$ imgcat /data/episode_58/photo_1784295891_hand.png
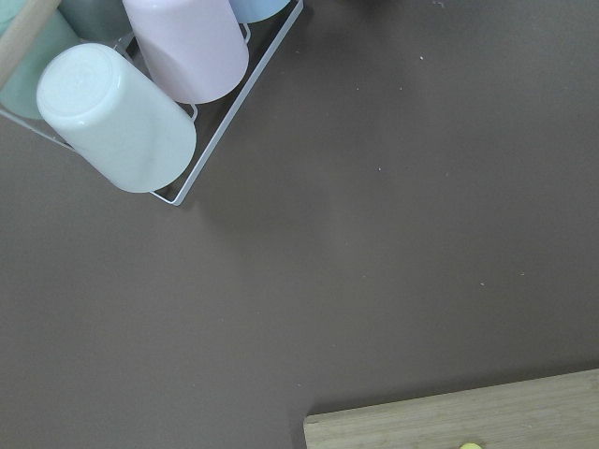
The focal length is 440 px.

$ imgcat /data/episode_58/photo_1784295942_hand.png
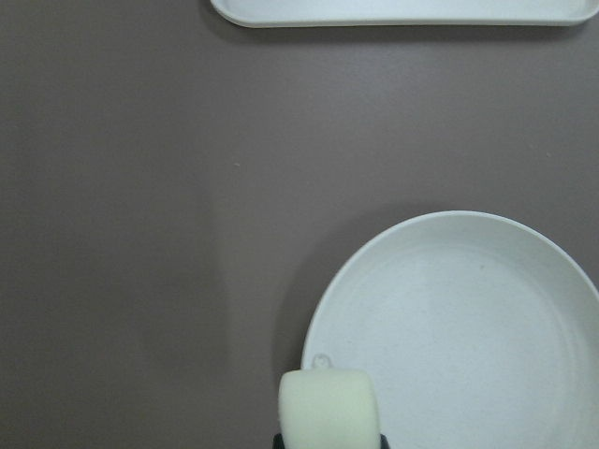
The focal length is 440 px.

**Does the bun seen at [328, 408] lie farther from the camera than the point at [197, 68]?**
no

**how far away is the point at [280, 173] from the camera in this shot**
about 11.4 in

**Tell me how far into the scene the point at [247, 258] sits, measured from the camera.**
about 10.9 in

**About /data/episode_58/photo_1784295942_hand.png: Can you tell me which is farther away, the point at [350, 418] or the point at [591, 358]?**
the point at [591, 358]

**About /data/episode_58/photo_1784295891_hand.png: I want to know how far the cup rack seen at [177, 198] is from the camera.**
about 15.6 in

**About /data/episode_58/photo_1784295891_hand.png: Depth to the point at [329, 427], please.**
about 14.1 in

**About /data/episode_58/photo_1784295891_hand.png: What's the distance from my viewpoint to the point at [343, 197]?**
about 15.4 in

